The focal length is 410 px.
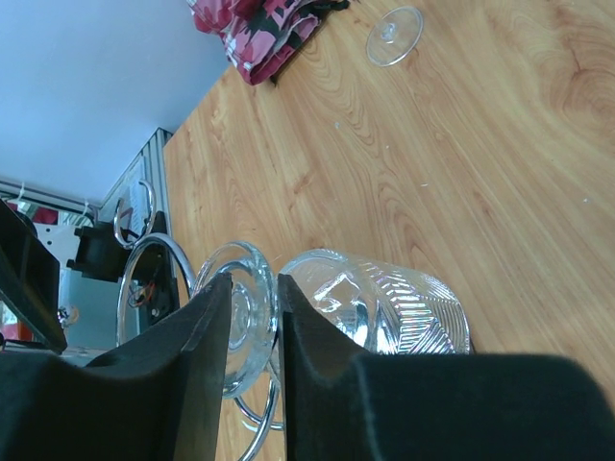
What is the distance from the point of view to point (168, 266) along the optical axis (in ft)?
2.17

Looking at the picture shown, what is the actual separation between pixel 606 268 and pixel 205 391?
296 millimetres

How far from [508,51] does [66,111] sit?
29.03 inches

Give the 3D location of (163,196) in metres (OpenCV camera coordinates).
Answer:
(-0.270, -0.064, 0.752)

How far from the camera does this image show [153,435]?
56 mm

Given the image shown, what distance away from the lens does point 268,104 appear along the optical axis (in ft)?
1.95

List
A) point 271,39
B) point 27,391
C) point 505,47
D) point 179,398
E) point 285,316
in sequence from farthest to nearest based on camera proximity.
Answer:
point 271,39 > point 505,47 > point 285,316 > point 179,398 > point 27,391

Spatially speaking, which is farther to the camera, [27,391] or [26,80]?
[26,80]

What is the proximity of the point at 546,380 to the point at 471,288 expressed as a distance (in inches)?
13.03

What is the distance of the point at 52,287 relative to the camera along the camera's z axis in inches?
8.56

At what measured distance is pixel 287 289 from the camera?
0.12 meters

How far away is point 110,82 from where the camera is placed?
723 mm

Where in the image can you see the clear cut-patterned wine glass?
[385, 307]

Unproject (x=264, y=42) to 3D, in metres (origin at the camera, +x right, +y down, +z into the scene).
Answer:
(-0.060, -0.258, 0.561)

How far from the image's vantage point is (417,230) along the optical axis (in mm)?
388

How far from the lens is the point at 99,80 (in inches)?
28.12

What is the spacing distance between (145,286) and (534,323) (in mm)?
559

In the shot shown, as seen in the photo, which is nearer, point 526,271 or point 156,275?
point 526,271
